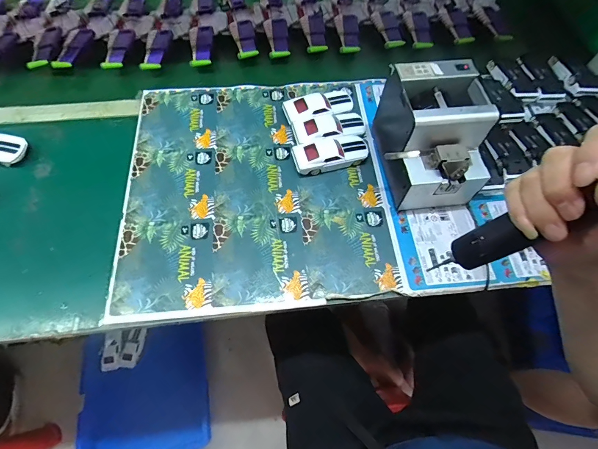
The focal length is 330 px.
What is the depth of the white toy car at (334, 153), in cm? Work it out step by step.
Edges: (293, 161), (367, 144)
Physical size ≈ 13.3 cm
Size in pixels = √((367 − 293)² + (161 − 144)²) = 76 px
Distance from the camera = focal length × physical size ÷ size in pixels = 330 × 13.3 ÷ 76 = 57.8 cm
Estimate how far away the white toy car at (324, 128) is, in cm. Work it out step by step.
Edges: (292, 132), (364, 122)
Physical size ≈ 13.2 cm
Size in pixels = √((364 − 292)² + (132 − 122)²) = 73 px
Distance from the camera = focal length × physical size ÷ size in pixels = 330 × 13.2 ÷ 73 = 59.7 cm
